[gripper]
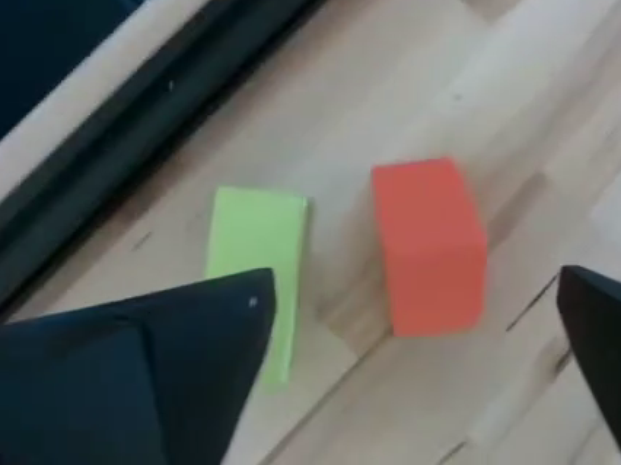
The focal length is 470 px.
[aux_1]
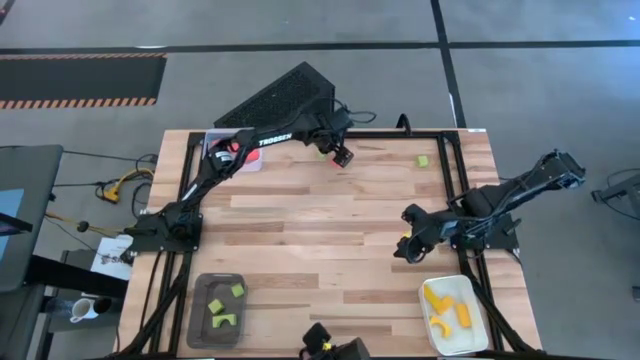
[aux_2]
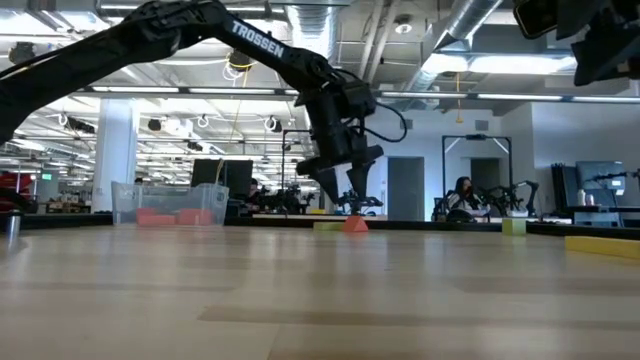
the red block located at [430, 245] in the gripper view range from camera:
0.141 m.
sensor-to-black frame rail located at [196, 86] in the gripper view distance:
0.149 m.
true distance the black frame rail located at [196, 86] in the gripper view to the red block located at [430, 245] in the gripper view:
0.089 m.
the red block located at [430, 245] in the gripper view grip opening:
0.031 m.
